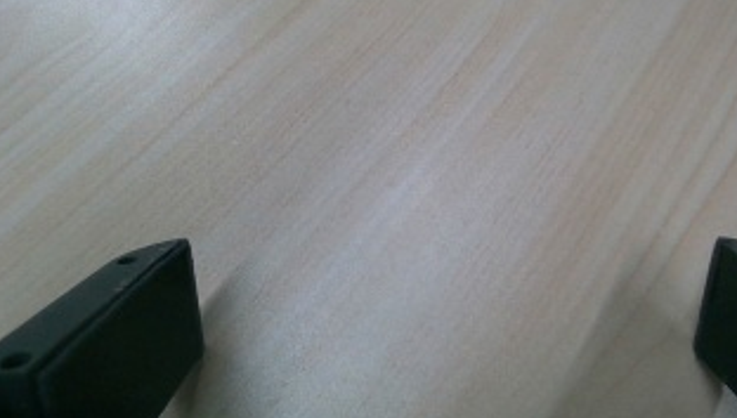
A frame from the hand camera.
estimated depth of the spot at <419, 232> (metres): 0.11
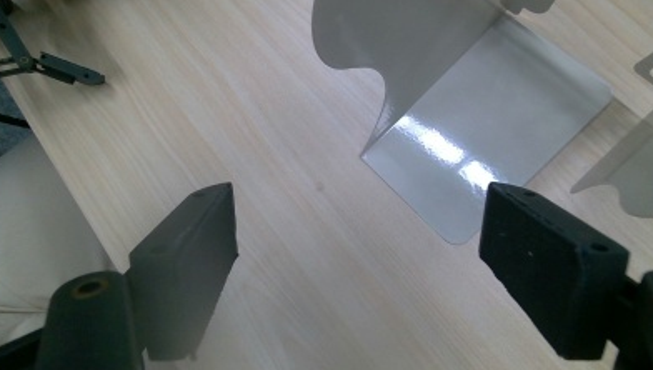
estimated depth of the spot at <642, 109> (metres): 0.21
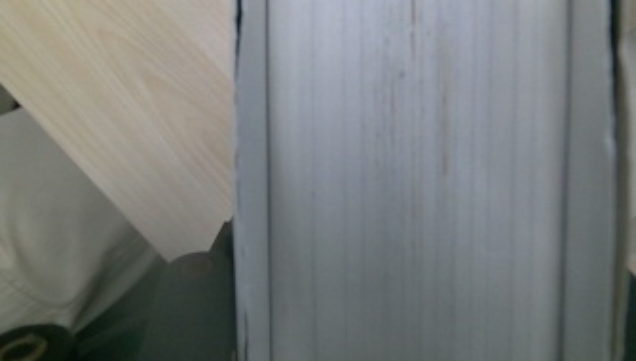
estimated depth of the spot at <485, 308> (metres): 0.06
